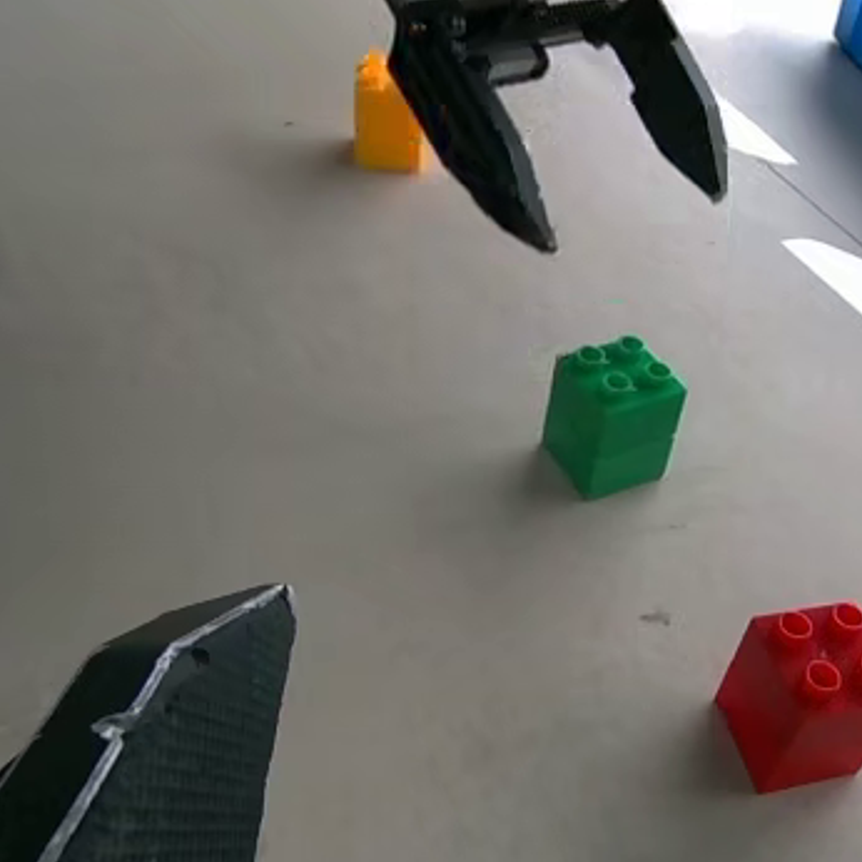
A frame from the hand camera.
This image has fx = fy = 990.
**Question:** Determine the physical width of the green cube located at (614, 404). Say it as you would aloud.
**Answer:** Thirty-nine millimetres

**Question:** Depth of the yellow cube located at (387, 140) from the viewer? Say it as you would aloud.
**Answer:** Four hundred twelve millimetres

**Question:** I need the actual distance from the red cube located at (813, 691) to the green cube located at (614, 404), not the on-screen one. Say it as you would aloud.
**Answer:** One hundred three millimetres

